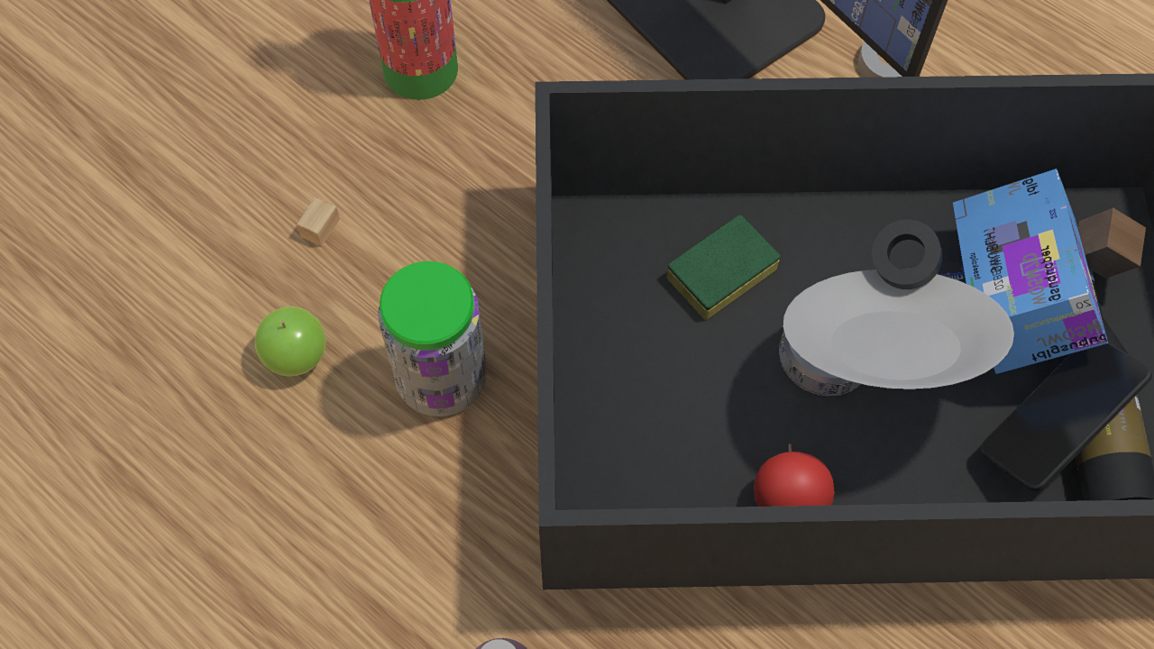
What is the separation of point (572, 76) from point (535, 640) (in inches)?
22.68

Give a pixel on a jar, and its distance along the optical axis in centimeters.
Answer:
(433,337), 110.8 centimeters

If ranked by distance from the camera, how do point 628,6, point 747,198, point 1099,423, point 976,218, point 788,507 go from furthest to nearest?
point 628,6 > point 747,198 > point 976,218 > point 1099,423 > point 788,507

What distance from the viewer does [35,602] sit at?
1.162 meters

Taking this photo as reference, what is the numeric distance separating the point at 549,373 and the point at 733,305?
0.913 feet

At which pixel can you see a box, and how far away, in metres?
(1031, 268), 1.173 metres

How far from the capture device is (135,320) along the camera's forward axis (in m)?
1.280

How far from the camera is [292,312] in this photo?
1225mm

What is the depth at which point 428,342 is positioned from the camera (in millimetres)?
1107

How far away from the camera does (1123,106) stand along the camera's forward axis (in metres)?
1.225

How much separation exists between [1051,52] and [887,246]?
1.236ft

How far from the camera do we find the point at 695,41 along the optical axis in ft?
4.641

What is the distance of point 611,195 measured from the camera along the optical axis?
1340 millimetres

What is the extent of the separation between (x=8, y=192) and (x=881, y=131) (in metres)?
0.832

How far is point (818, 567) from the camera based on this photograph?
44.34 inches

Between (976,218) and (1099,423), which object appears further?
(976,218)

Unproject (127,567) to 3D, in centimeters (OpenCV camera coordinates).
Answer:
(-38.2, 20.6, 117.6)

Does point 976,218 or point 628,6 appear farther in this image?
point 628,6

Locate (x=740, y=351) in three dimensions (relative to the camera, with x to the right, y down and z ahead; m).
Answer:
(0.150, 0.024, 1.266)
